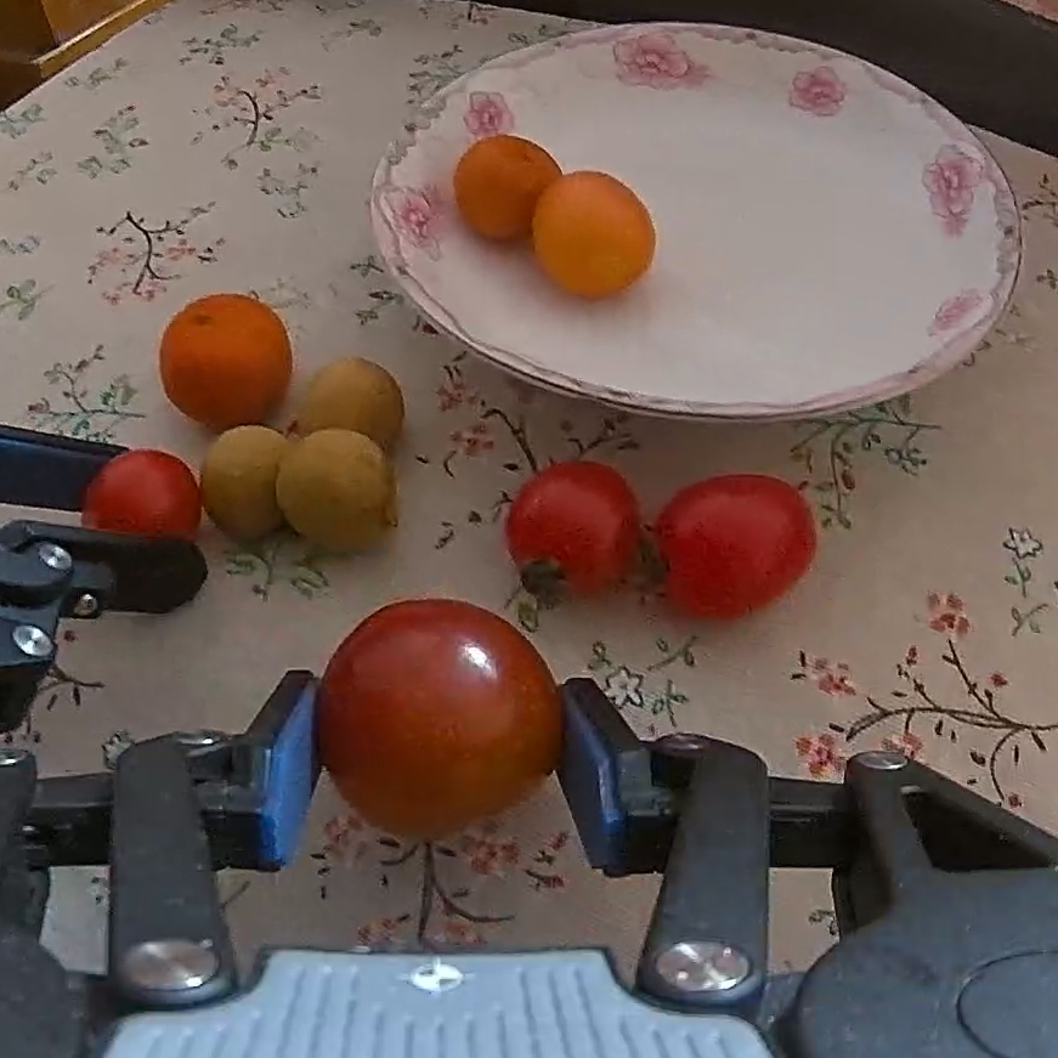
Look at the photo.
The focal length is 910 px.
1. Moving the red tomato @ (436, 697) and the round tomato @ (146, 490) only sideways so that one eclipses the other as seen from the camera, which does the eclipsing, the red tomato @ (436, 697) or the round tomato @ (146, 490)?
The red tomato.
2. From the camera's view, the round tomato @ (146, 490) is on which side of the red tomato @ (436, 697): left or right?
Left.
3. If the only one of the round tomato @ (146, 490) and the red tomato @ (436, 697) left unmoved is the one nearest the lens, is the round tomato @ (146, 490) left unmoved?
No.
4. Suppose the round tomato @ (146, 490) stays put and the red tomato @ (436, 697) is blown away from it. Would the red tomato @ (436, 697) drift to the right in the photo?
Yes.
5. Turn the image upside down: which of the round tomato @ (146, 490) or the red tomato @ (436, 697) would now appear higher?
The red tomato.
